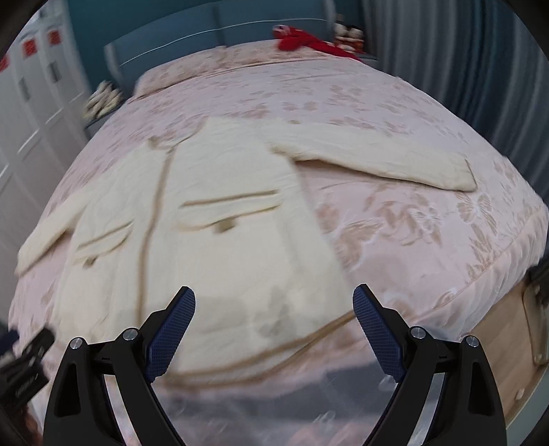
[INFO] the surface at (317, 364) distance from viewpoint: 0.198 m.
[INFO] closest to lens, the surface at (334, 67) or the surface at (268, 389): The surface at (268, 389).
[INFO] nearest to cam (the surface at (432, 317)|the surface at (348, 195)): The surface at (432, 317).
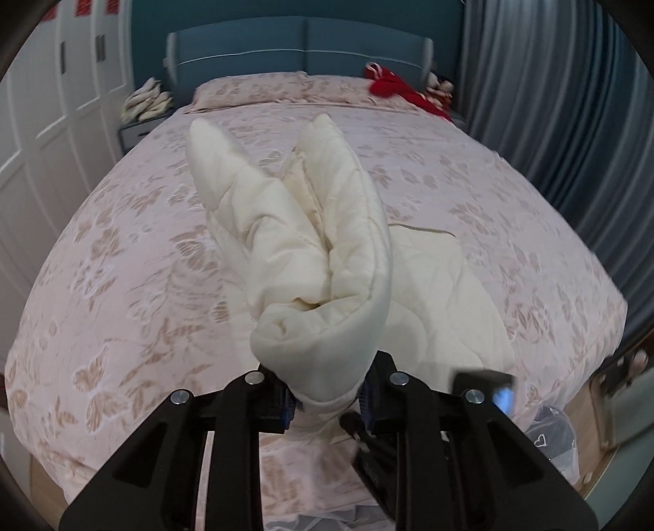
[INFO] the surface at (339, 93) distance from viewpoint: 1.212 m.
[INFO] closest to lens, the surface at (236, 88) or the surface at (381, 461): The surface at (381, 461).
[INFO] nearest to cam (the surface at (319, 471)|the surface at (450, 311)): The surface at (319, 471).
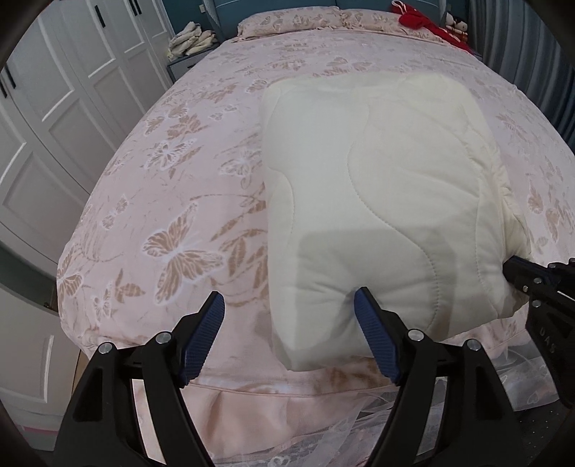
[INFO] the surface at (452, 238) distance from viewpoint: 0.102 m.
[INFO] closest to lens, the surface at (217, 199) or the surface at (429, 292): The surface at (429, 292).
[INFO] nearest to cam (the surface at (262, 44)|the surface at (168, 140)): The surface at (168, 140).
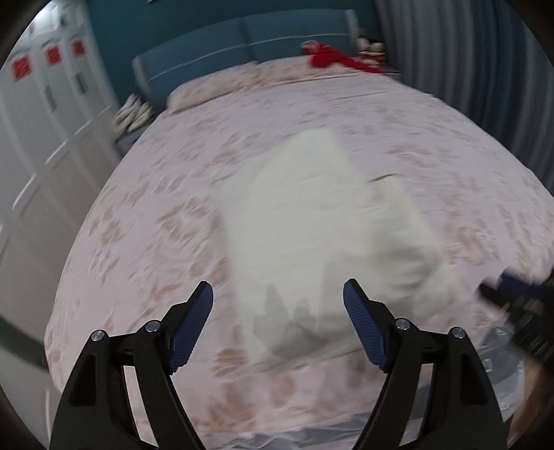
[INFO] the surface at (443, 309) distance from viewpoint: 0.222 m.
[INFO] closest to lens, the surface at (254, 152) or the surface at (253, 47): The surface at (254, 152).
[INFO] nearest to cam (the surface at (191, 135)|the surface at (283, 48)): The surface at (191, 135).
